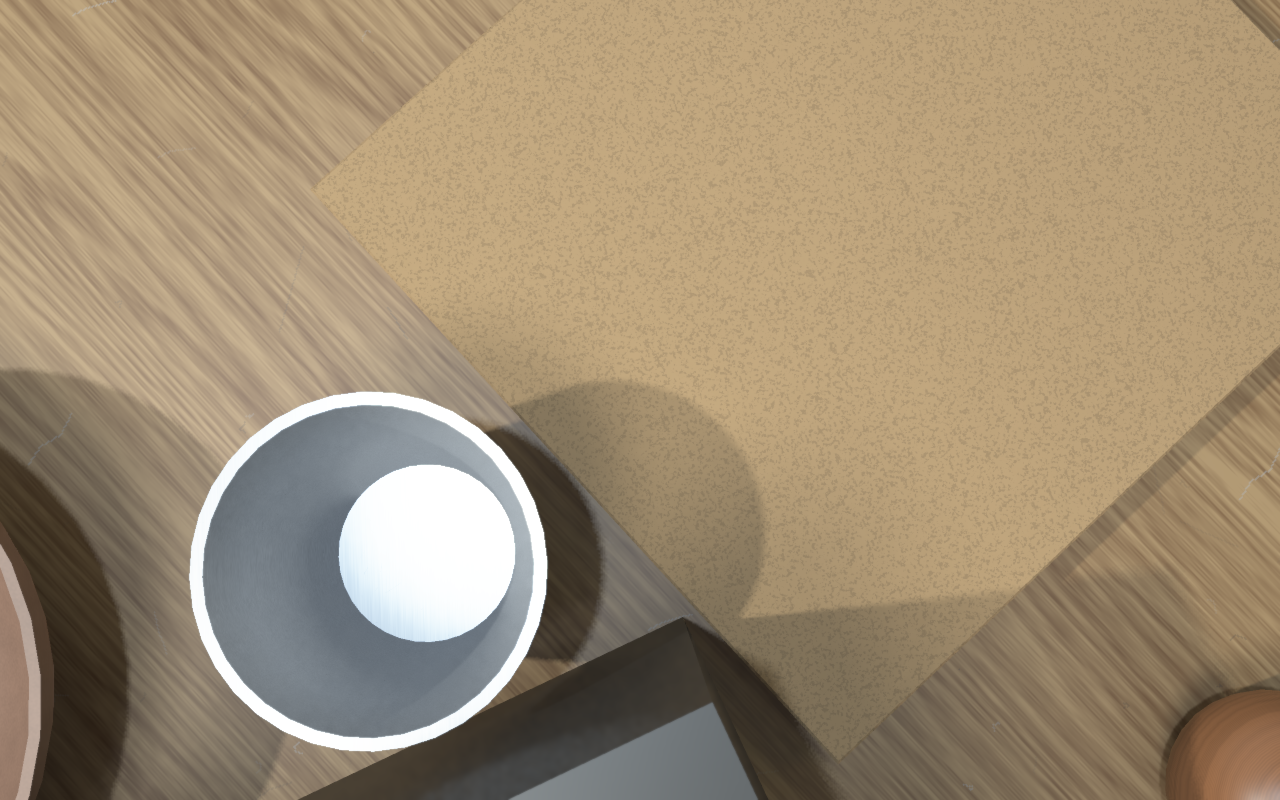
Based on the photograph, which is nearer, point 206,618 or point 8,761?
point 206,618

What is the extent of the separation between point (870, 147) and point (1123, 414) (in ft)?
0.350

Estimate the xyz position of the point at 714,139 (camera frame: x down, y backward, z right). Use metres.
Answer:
(-0.076, -0.405, 0.022)

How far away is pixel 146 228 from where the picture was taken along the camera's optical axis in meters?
0.427

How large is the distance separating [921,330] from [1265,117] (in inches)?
4.71

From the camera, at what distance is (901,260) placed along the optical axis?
0.403 metres

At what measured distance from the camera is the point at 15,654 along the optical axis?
403 millimetres

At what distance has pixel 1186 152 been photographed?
0.405 meters

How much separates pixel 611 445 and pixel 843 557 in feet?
0.243

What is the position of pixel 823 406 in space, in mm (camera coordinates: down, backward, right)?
(2, -400, 53)

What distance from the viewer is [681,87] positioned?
40.6 cm

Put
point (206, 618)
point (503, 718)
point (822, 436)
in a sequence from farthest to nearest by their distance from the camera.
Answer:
point (822, 436)
point (503, 718)
point (206, 618)

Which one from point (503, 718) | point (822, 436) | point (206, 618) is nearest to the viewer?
point (206, 618)

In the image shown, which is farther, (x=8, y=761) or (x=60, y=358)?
(x=60, y=358)

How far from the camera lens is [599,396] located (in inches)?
15.76

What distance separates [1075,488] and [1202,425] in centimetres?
5.5

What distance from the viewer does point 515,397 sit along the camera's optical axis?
1.313 feet

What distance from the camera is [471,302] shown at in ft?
1.319

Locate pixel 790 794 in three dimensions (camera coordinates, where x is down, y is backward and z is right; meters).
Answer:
(0.119, -0.415, 0.045)

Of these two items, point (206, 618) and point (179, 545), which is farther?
point (179, 545)

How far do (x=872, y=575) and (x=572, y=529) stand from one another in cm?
9.1

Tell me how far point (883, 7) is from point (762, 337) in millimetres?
104

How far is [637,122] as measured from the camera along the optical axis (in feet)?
1.331
